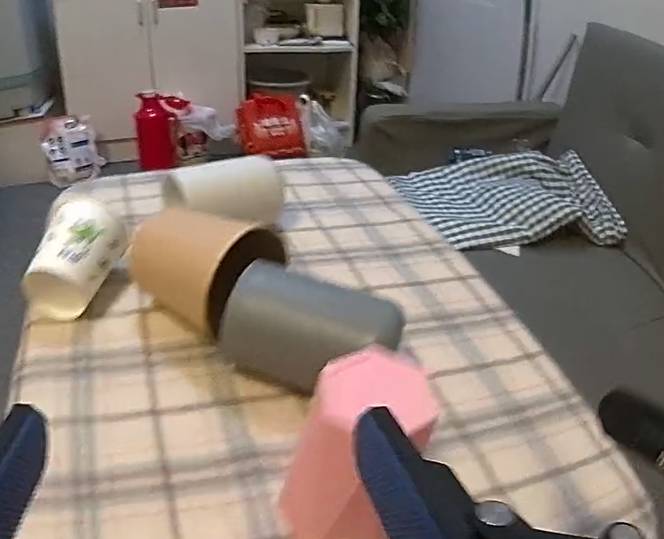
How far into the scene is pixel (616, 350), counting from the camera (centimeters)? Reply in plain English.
The distance between the lens and pixel (616, 350) is 71.0 cm.
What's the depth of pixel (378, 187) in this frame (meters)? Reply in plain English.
In this image, the depth of pixel (378, 187) is roughly 0.599 m.
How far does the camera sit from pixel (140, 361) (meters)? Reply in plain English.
From the lens, pixel (140, 361) is about 0.324 m away.
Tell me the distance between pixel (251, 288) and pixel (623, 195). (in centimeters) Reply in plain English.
The actual distance between pixel (251, 288) and pixel (623, 195) is close to 100.1 cm.
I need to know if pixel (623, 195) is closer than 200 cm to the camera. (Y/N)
Y
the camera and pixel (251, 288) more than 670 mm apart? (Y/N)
N
